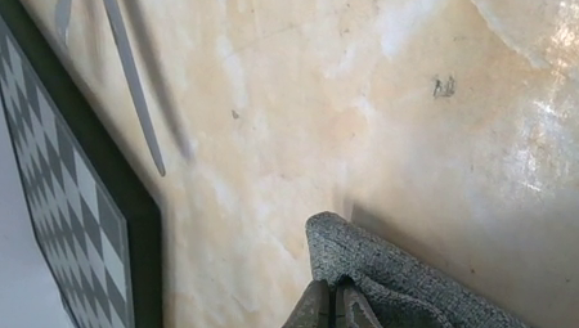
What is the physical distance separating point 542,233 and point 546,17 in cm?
4.1

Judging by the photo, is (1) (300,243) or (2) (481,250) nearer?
(2) (481,250)

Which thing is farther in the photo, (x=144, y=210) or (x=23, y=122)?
(x=23, y=122)

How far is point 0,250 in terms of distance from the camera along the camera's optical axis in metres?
0.72

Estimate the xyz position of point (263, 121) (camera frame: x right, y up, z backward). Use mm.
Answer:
(-8, 14, -189)

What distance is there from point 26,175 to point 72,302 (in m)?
0.13

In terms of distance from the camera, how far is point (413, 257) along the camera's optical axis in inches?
5.41

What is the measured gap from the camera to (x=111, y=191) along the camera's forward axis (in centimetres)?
31.0

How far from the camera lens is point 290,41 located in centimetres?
16.4

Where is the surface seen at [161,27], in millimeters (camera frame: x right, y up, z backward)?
(-52, 56, -242)

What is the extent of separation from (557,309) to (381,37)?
0.07 metres

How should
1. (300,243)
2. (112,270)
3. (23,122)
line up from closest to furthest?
(300,243) → (112,270) → (23,122)

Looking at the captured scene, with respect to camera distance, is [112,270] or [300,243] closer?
[300,243]

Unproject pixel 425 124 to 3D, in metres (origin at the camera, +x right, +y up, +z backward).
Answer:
(0.031, 0.009, -0.126)

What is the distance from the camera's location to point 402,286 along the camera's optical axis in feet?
0.45

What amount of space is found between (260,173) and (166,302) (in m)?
0.19

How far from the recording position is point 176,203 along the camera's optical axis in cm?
28.6

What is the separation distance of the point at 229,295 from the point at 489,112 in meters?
0.18

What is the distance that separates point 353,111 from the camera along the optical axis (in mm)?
147

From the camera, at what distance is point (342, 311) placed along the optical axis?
0.12 meters

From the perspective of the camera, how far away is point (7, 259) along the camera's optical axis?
727mm

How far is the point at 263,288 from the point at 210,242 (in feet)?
0.15

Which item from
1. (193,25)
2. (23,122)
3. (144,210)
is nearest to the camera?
(193,25)
